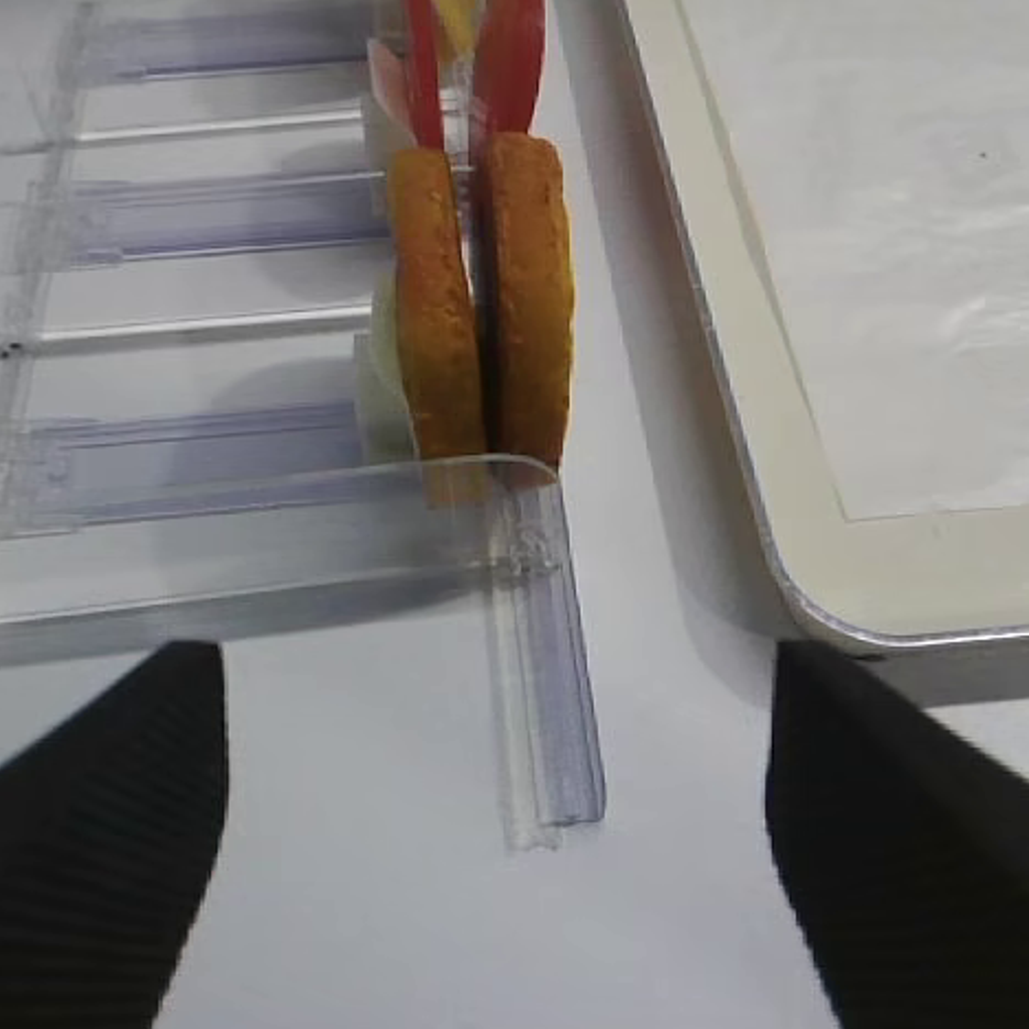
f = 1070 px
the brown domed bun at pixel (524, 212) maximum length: 8.2 cm
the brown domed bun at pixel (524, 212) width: 1.8 cm
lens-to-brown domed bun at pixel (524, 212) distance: 26.2 cm
